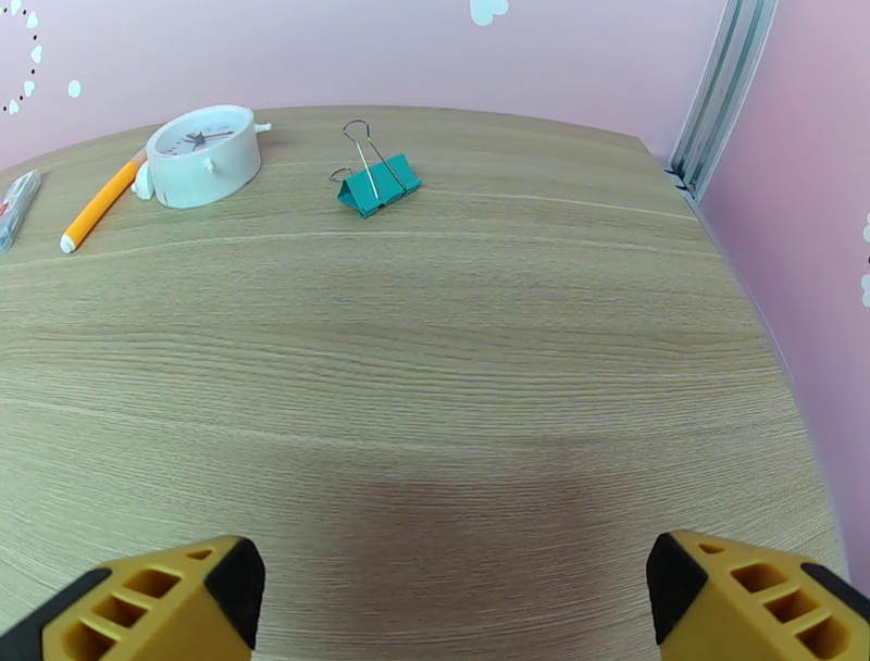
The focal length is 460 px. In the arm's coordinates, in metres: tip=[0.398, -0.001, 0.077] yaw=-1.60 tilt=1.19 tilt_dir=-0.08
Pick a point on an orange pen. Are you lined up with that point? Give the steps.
Orange pen: pixel (86, 221)
Spot straight below the gripper: (432, 606)
Error right in the image ≈ -0.262 m
Error up in the image ≈ 0.200 m
Image right, in the arm's axes = (cos(yaw), sin(yaw)) = (cos(-1.60), sin(-1.60)) = (-0.029, -1.000)
Image up, in the arm's axes = (-sin(yaw), cos(yaw)) = (1.000, -0.029)
Move = error right * image right + error up * image up = -0.262 * (-0.029, -1.000) + 0.200 * (1.000, -0.029) = (0.208, 0.256) m
Goal = tip + move = (0.398, -0.001) + (0.208, 0.256) = (0.606, 0.255) m
Distance to move = sqrt(0.208^2 + 0.256^2) = 0.330 m
Lined up (within 0.02 m)? 0.330 >= 0.02, so no
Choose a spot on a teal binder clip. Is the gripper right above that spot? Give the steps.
Teal binder clip: pixel (367, 191)
Spot straight below the gripper: (432, 606)
Error right in the image ≈ -0.048 m
Error up in the image ≈ 0.223 m
Image right, in the arm's axes = (cos(yaw), sin(yaw)) = (cos(-1.60), sin(-1.60)) = (-0.029, -1.000)
Image up, in the arm's axes = (-sin(yaw), cos(yaw)) = (1.000, -0.029)
Move = error right * image right + error up * image up = -0.048 * (-0.029, -1.000) + 0.223 * (1.000, -0.029) = (0.224, 0.042) m
Goal = tip + move = (0.398, -0.001) + (0.224, 0.042) = (0.622, 0.041) m
Distance to move = sqrt(0.224^2 + 0.042^2) = 0.228 m
Lined up (within 0.02 m)? 0.228 >= 0.02, so no
